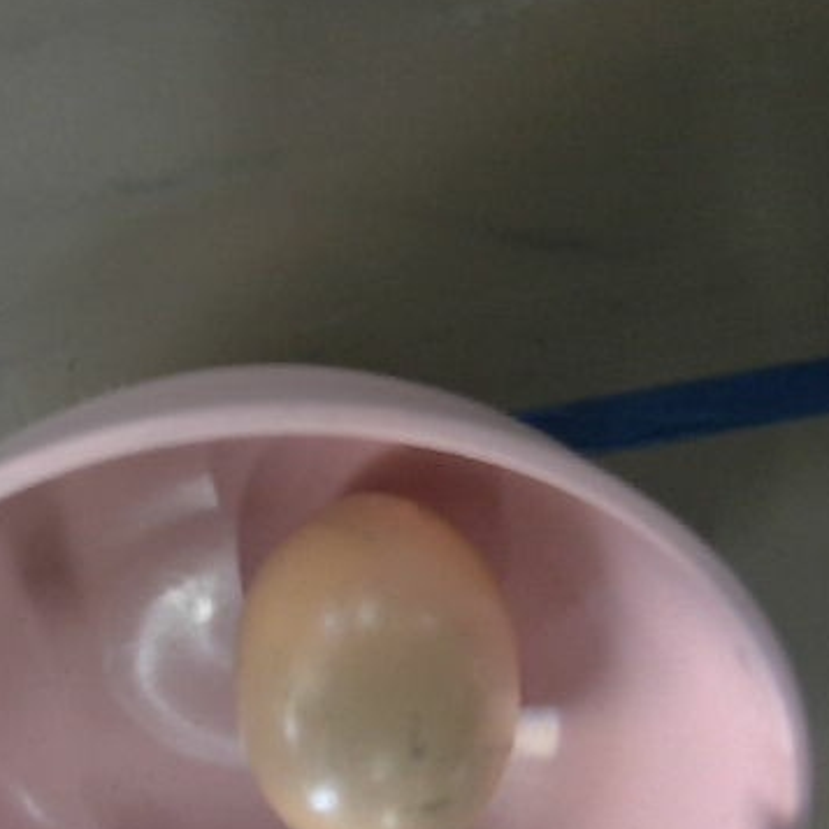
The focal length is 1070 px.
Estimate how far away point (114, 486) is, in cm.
15.5
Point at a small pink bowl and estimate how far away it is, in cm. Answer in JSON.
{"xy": [1, 693], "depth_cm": 16.7}
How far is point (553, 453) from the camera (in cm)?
10.9
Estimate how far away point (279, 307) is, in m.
0.157
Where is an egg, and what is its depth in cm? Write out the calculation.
Location: (377, 658)
Opposite edges: (238, 679), (518, 679)
Span in pixels = 518 - 238 = 280 px
Real span ≈ 4.1 cm
Depth = focal length × real span / span in pixels = 1070 × 4.1 / 280 = 15.7 cm
